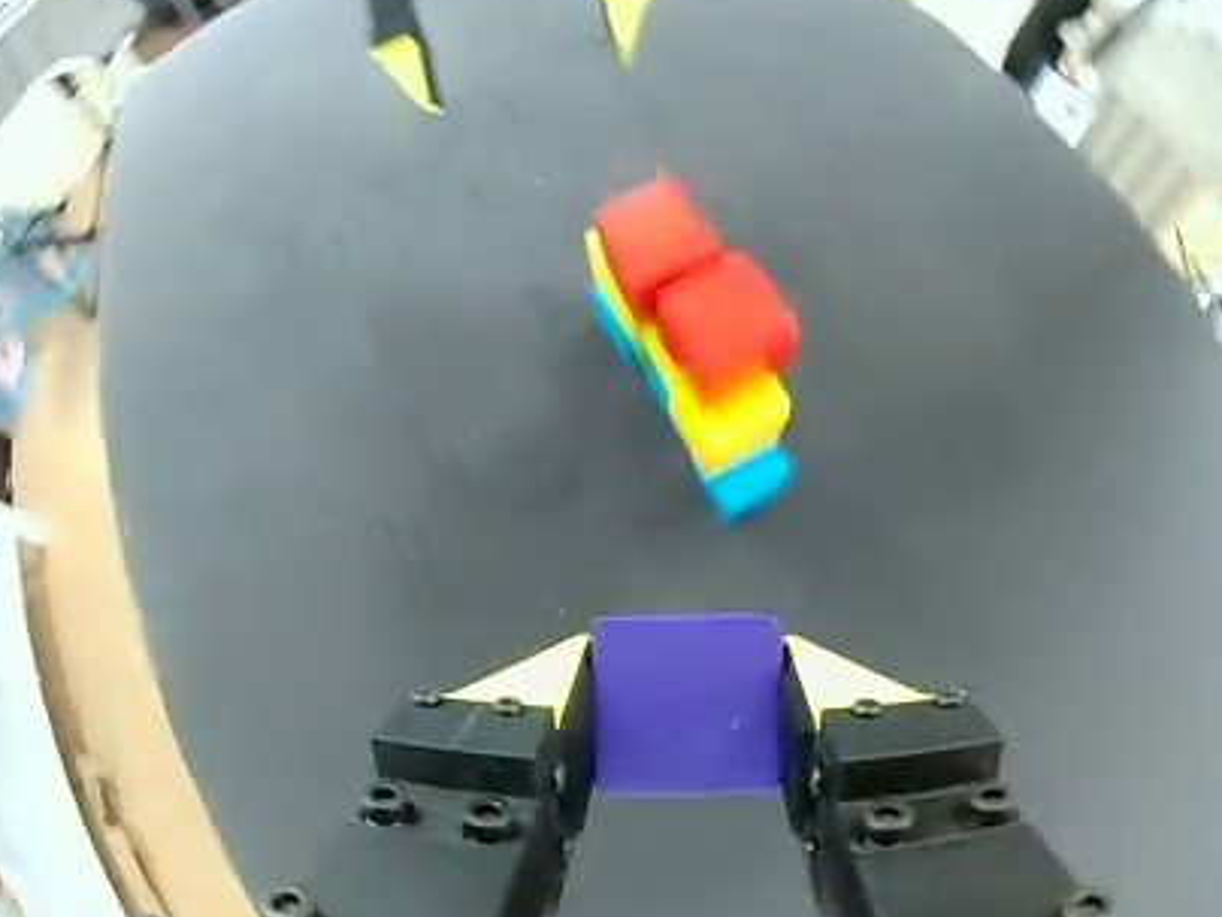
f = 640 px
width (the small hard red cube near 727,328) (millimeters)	38
